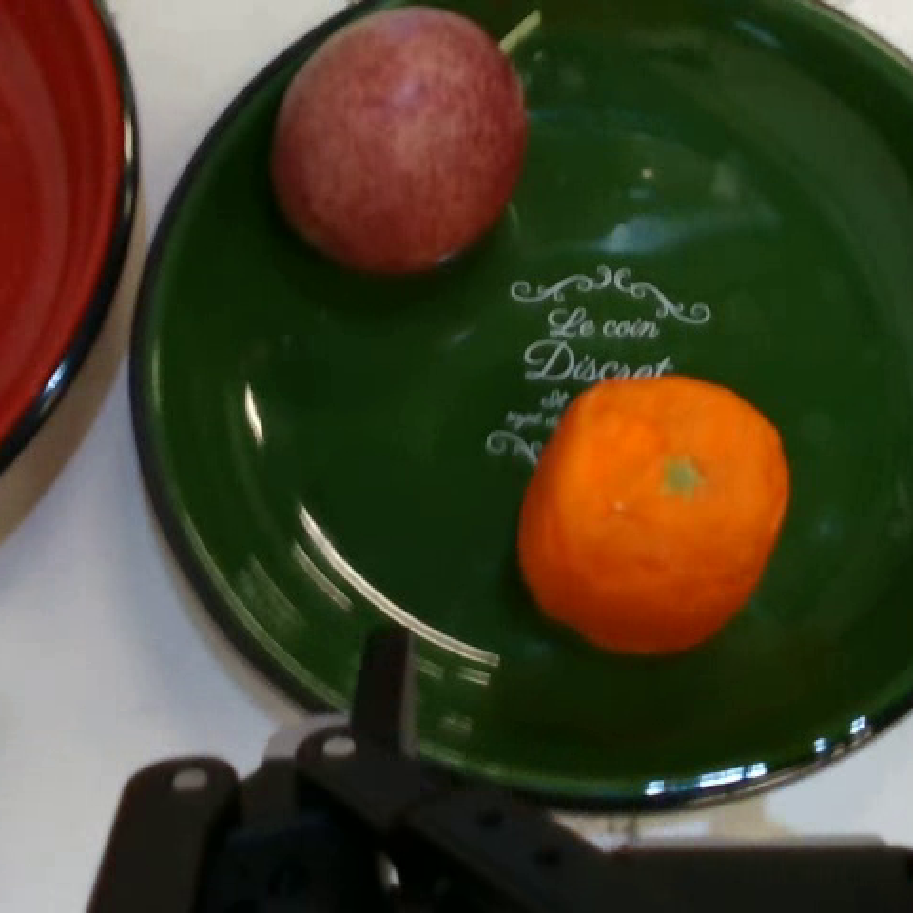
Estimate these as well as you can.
will need to grip the orange, how wide is it
Round it.
approx. 6 cm

What's the depth to the green plate? Round it.
approx. 30 cm

Distance of the orange from the lens? Round it.
approx. 24 cm

How far does the red fruit lie from the point of view of this shot? Round it.
approx. 27 cm

